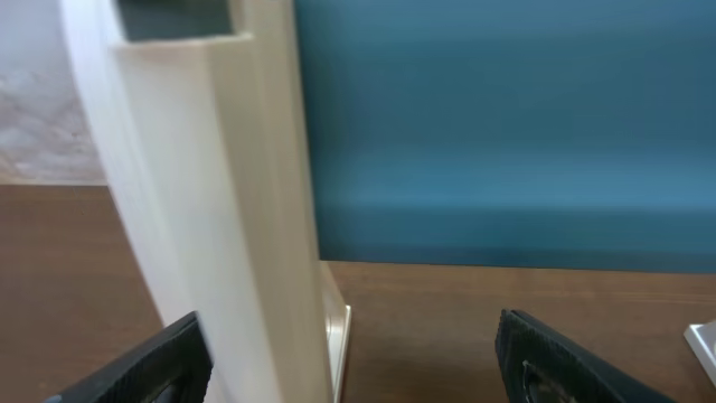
By my estimate, the spot at pixel <704, 189> is 7.9 centimetres from the camera.
The spot at pixel <620, 183> lies at roughly 8.1 centimetres from the camera.
By my estimate, the spot at pixel <540, 122> is 7.9 centimetres from the camera.
From the viewpoint of this photo, the spot at pixel <694, 328> is 27.1 centimetres away.
Looking through the camera, the spot at pixel <511, 103> is about 7.9 centimetres away.
distance from the spot at pixel <620, 183> to the spot at pixel <540, 122> is roughly 2.3 centimetres
The Euclidean distance from the spot at pixel <704, 189> to the spot at pixel <694, 328> measures 27.7 centimetres.
The spot at pixel <512, 340> sits 8.8 centimetres from the camera.
